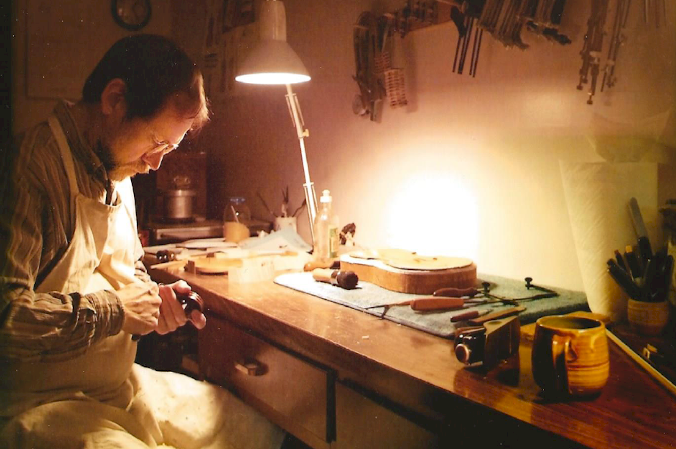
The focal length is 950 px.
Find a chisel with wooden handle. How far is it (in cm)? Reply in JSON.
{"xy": [429, 303], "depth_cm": 176.3}
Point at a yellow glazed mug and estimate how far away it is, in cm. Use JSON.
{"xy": [570, 355], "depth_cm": 137.3}
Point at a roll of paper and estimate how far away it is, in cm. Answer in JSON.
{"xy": [606, 221], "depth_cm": 176.9}
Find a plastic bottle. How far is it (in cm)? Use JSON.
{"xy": [326, 230], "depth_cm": 232.1}
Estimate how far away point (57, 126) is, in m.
1.69
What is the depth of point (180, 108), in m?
1.75
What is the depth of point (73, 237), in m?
1.69
